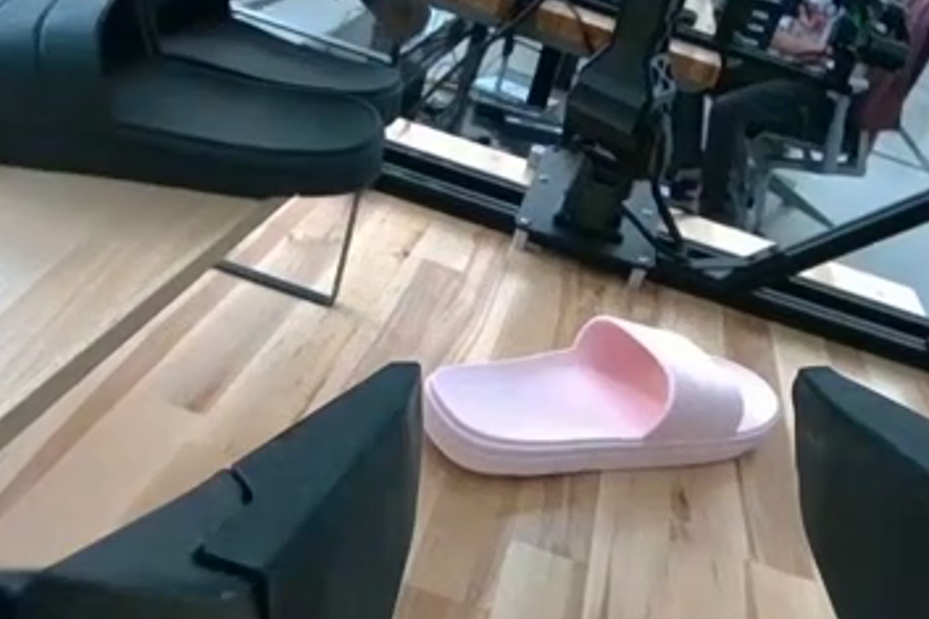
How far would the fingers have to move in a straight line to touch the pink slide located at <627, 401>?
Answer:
around 44.0 cm
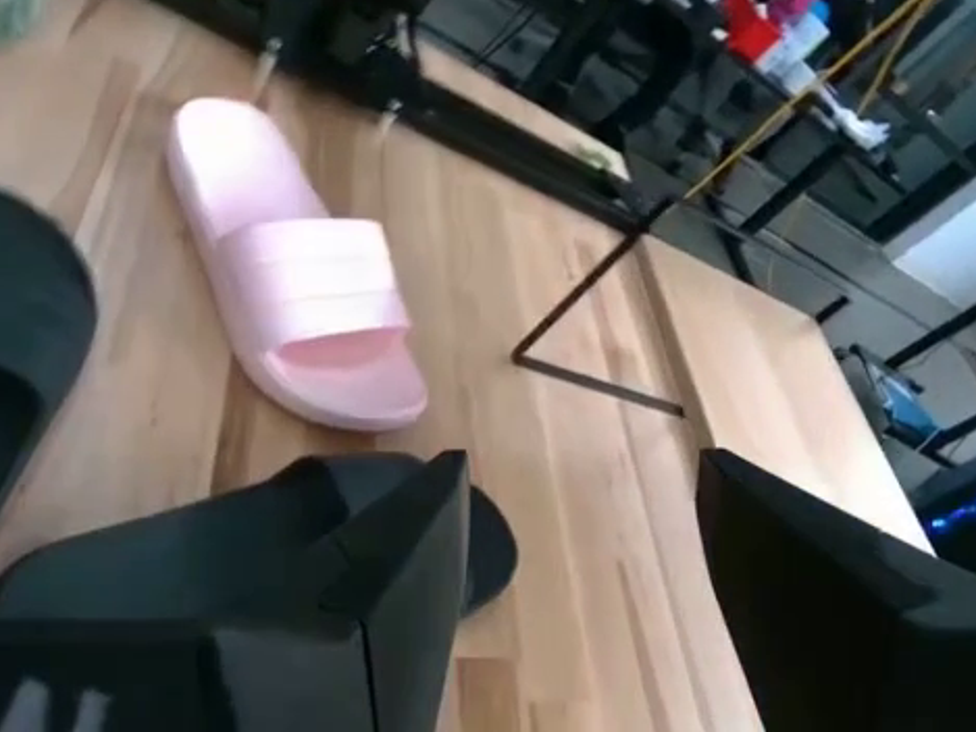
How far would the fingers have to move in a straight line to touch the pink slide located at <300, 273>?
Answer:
around 30.6 cm
